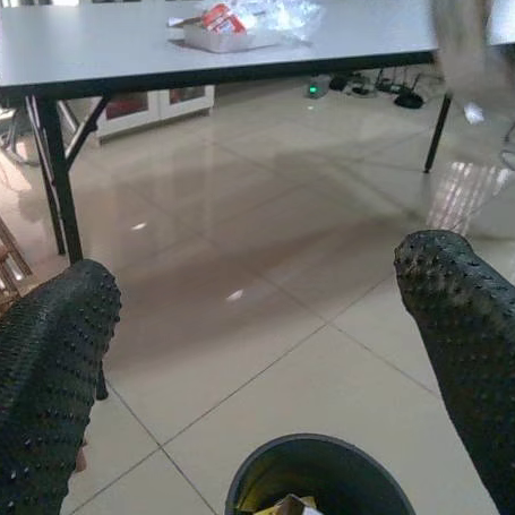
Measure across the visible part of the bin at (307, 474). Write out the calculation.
True size ≈ 22.1 cm
Endpoints: (234, 474), (391, 474)
Size in pixels = 391 - 234 = 157 px
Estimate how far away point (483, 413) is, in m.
0.07
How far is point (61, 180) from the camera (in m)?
0.72
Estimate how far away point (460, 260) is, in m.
0.09
